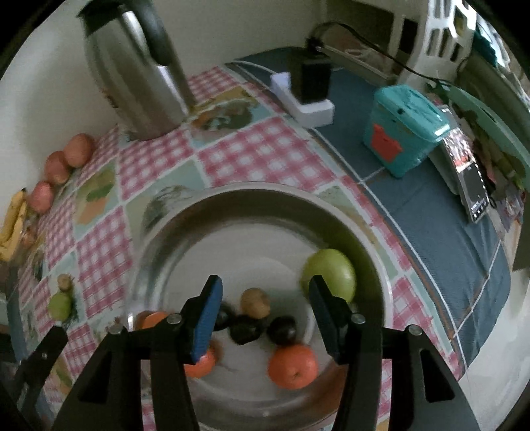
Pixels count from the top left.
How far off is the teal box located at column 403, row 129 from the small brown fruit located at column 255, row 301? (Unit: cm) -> Around 20.6cm.
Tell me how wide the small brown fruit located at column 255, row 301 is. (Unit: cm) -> Around 2.4cm.
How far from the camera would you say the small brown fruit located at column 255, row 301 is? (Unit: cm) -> Around 15.0cm.
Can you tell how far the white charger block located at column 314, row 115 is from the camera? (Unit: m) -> Around 0.219m.
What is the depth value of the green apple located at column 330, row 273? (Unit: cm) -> Around 13.9cm.
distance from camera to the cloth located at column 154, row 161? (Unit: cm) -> Around 24.3cm.
